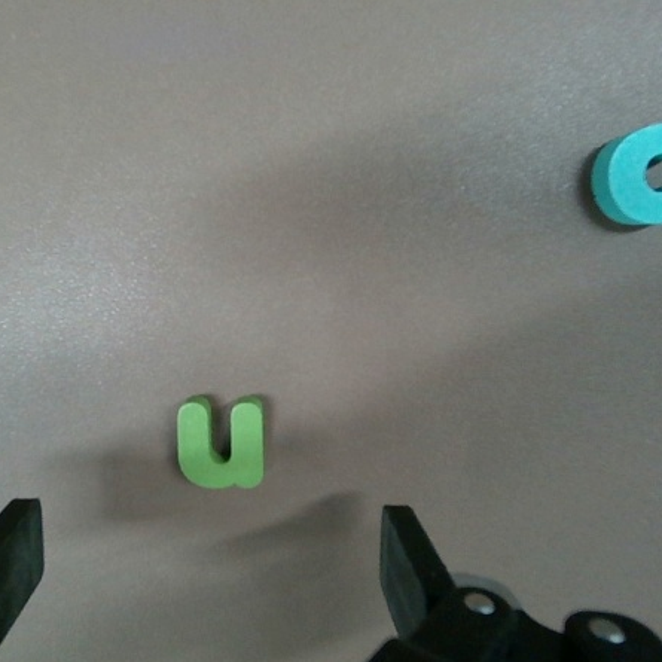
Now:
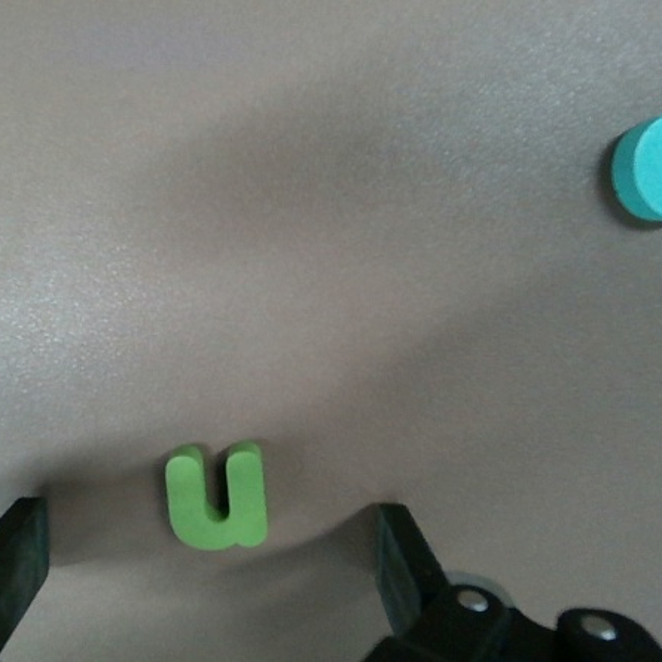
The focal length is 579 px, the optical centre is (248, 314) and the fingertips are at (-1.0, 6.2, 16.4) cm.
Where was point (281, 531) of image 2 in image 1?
[276, 480]
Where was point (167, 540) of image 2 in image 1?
[173, 477]
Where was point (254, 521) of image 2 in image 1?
[252, 466]
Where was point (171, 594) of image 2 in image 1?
[174, 529]
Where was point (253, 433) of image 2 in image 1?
[258, 390]
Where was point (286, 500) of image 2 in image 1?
[283, 453]
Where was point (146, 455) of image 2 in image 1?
[159, 404]
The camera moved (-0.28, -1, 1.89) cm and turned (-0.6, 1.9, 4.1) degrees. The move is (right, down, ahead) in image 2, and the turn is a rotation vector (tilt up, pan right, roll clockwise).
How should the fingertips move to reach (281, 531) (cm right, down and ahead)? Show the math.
In image 1: (276, 480)
Lens distortion: small
Without the rotation = (276, 480) rotated by (0.6, -1.9, -4.1) degrees = (268, 472)
Parallax in y = 472 − 531 = -59 px
Pixels from centre = 472 − 314 = 158 px
Depth = (focal length × move down − pixels from centre × move ahead) / parallax = (579 × (-1) − 158 × 1.89) / (-59) = (-579 − 298.62) / (-59) = -877.62 / (-59) = 14.9 cm
Right of the camera = (x − centre x) × depth / focal length = (281 − 248) × 14.9 / 579 = 0.8 cm
Down from the camera = (y − centre y) × depth / focal length = (531 − 314) × 14.9 / 579 = 5.6 cm
From the fingertips = (right, down, depth) − fingertips = (0.8, 5.6, 14.9) − (-1.0, 6.2, 16.4) = (1.8, -0.6, -1.5) cm
Is that point where the fingertips would close? yes
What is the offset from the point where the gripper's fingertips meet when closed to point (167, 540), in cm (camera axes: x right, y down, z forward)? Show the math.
In image 1: (173, 477)
Lens distortion: small
Without the rotation = (173, 477) rotated by (0.6, -1.9, -4.1) degrees = (165, 477)
Parallax in y = 477 − 540 = -63 px
Pixels from centre = 477 − 314 = 163 px
Depth = (focal length × move down − pixels from centre × move ahead) / parallax = (579 × (-1) − 163 × 1.89) / (-63) = (-579 − 308.07) / (-63) = -887.07 / (-63) = 14.1 cm
Right of the camera = (x − centre x) × depth / focal length = (167 − 248) × 14.1 / 579 = -2.0 cm
Down from the camera = (y − centre y) × depth / focal length = (540 − 314) × 14.1 / 579 = 5.5 cm
From the fingertips = (right, down, depth) − fingertips = (-2.0, 5.5, 14.1) − (-1.0, 6.2, 16.4) = (-1.0, -0.7, -2.3) cm
Is that point where the fingertips would close? yes
